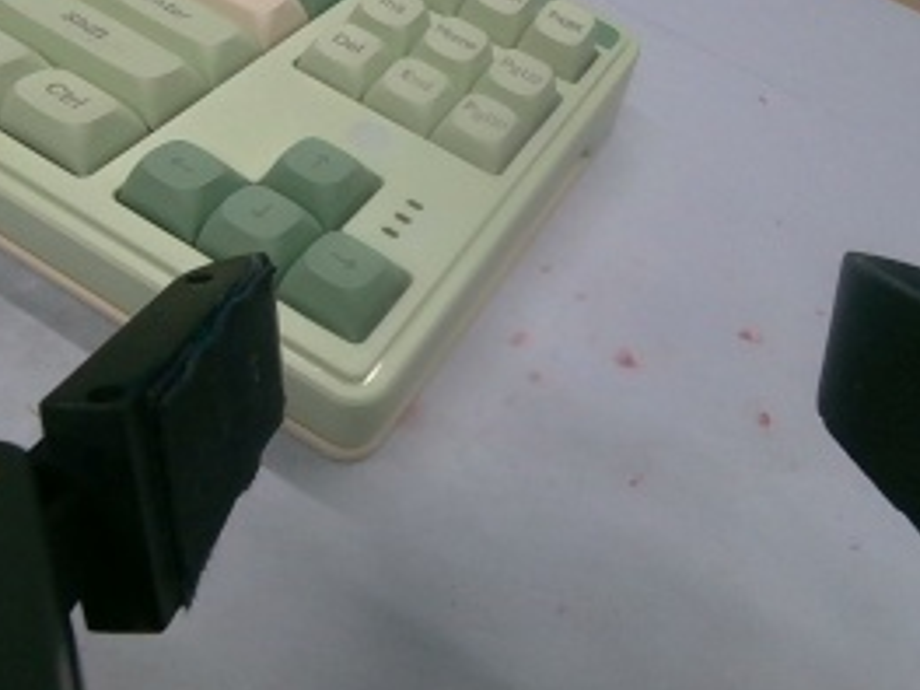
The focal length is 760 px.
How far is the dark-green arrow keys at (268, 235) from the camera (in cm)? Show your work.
Real size ≈ 1.6 cm
Edge pixels: (219, 211), (297, 250)
Apparent size = √((297 − 219)² + (250 − 211)²) = 87 px
Depth = focal length × real size / apparent size = 760 × 1.6 / 87 = 14.0 cm
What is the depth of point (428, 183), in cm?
17.0
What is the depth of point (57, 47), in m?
0.16
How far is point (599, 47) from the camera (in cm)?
21.8
